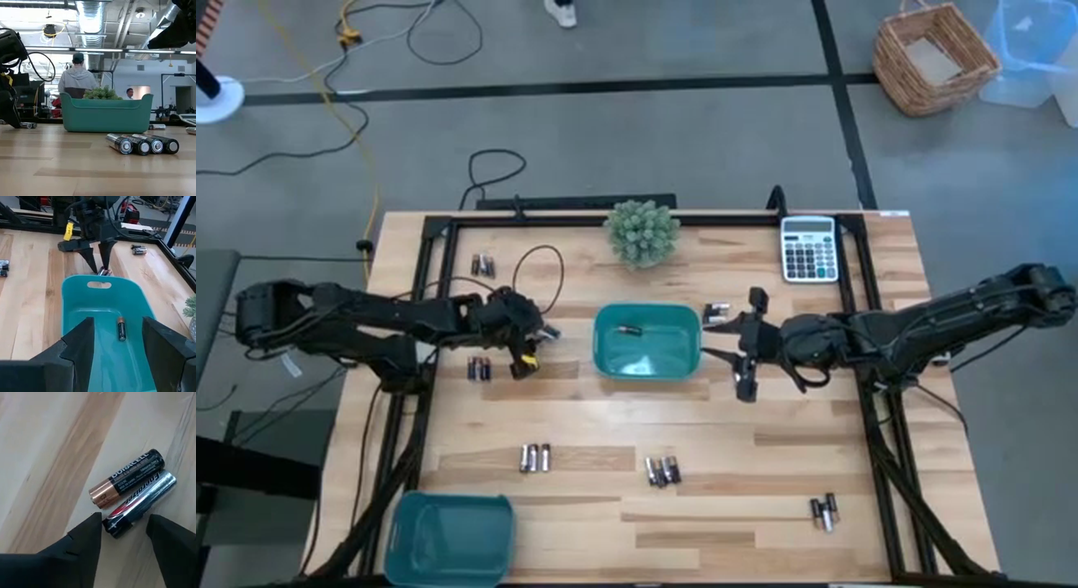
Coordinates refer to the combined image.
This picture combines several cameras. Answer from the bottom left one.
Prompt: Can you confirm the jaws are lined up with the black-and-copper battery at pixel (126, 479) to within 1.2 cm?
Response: No.

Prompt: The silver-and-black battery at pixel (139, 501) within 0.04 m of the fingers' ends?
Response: Yes.

